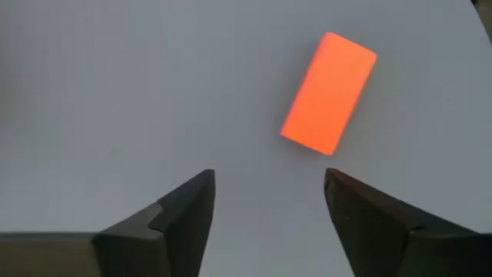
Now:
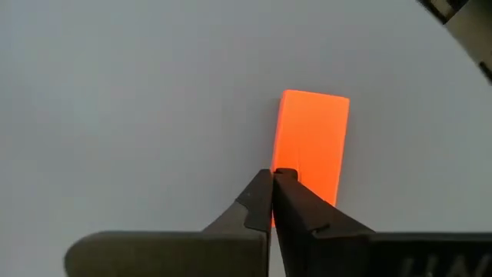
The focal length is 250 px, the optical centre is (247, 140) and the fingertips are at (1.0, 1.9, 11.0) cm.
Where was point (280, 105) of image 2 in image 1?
[316, 52]
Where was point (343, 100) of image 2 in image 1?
[371, 54]
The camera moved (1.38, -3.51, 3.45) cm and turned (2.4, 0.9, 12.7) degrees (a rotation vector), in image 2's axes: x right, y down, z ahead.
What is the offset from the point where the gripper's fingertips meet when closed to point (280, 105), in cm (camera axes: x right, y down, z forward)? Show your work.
Match in image 1: (316, 52)
Lens distortion: small
Corrected for the turn = (316, 52) rotated by (-2.4, -0.9, -12.7) degrees = (291, 52)
Disparity in y = 52 - 105 = -53 px
Pixels from centre = 52 - 140 = -88 px
Depth = (focal length * move down - pixels from centre * move ahead) / disparity = (250 * (-3.51) - (-88) * 3.45) / (-53) = (-877.5 - (-303.6)) / (-53) = -573.9 / (-53) = 10.8 cm
Right of the camera = (x - centre x) * depth / focal length = (280 - 247) * 10.8 / 250 = 1.4 cm
Down from the camera = (y - centre y) * depth / focal length = (105 - 140) * 10.8 / 250 = -1.5 cm
Offset = (right, down, depth) - fingertips = (1.4, -1.5, 10.8) - (1.0, 1.9, 11.0) = (0.4, -3.4, -0.2) cm
Would the fingertips close on that exact spot? no
